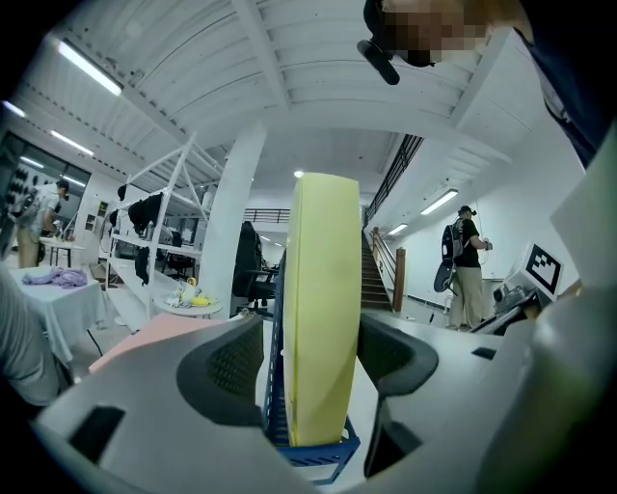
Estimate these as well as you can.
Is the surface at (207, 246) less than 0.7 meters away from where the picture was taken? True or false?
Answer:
False.
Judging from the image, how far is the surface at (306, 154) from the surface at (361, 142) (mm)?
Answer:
2546
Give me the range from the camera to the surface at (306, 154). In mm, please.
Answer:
6170
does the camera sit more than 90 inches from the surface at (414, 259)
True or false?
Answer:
True.
